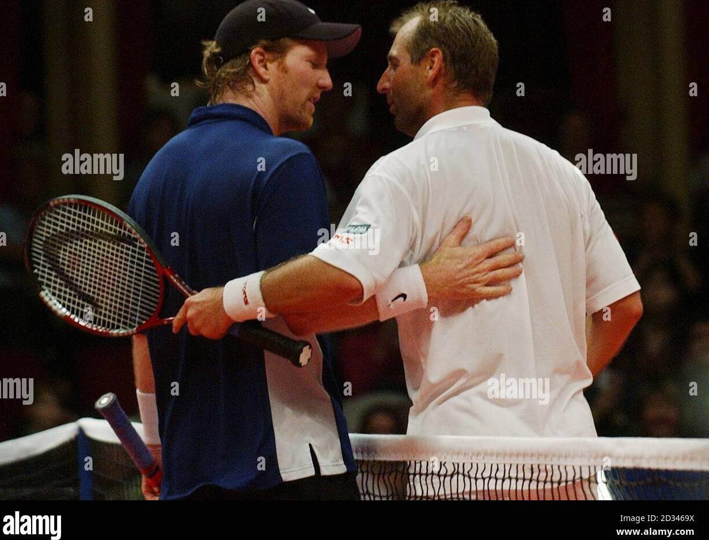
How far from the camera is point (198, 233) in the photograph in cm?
485

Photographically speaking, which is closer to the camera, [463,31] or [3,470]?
[463,31]

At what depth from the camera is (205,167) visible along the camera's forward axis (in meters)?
4.89

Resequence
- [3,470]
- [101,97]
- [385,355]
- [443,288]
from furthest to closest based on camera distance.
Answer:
[101,97] > [385,355] > [3,470] > [443,288]

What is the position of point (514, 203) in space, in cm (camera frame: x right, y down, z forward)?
(34, -14, 502)

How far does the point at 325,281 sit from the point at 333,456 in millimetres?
378

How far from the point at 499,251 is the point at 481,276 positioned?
115 mm

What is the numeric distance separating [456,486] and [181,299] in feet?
2.35

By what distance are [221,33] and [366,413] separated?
142 inches

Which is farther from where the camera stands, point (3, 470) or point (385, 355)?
point (385, 355)

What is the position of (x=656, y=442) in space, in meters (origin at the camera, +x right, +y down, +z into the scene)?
(0.63, 0.36, 4.86)

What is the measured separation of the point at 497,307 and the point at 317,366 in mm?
401

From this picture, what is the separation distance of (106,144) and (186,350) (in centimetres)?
630

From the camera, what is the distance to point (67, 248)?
5397 mm

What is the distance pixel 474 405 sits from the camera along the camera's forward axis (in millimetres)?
4900

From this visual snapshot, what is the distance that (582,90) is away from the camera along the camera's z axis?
11.1 metres

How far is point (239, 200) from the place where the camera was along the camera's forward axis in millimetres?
4769

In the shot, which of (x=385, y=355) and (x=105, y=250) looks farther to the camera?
(x=385, y=355)

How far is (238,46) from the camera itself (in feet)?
17.4

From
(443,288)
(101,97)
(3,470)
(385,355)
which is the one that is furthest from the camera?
(101,97)

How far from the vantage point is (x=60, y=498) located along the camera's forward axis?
258 inches

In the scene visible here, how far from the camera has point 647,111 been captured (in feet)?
36.2

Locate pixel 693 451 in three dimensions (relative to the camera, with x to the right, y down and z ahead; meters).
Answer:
(0.70, 0.37, 4.79)
